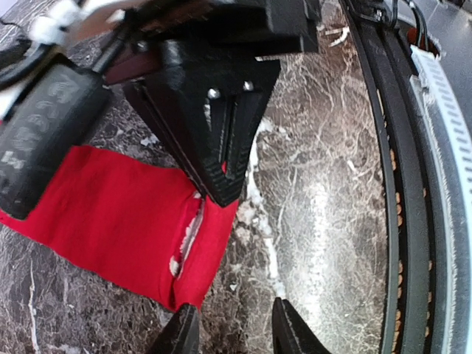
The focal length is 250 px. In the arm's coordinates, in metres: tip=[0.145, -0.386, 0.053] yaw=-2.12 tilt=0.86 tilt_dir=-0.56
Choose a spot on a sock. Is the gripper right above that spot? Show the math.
Sock: at (130, 220)
Where the gripper would land: (234, 304)
Error right in the picture ≈ -0.063 m
Error up in the picture ≈ 0.047 m
Picture right, in the arm's axes = (cos(yaw), sin(yaw)) = (cos(-2.12), sin(-2.12)) = (-0.522, -0.853)
Picture up, in the arm's axes = (-sin(yaw), cos(yaw)) = (0.853, -0.522)
Move = error right × picture right + error up × picture up = -0.063 × (-0.522, -0.853) + 0.047 × (0.853, -0.522) = (0.073, 0.029) m
Goal = tip + move = (0.145, -0.386) + (0.073, 0.029) = (0.218, -0.357) m
Distance to move = √(0.073² + 0.029²) = 0.079 m
Lined up (within 0.02 m)? 0.079 ≥ 0.02, so no
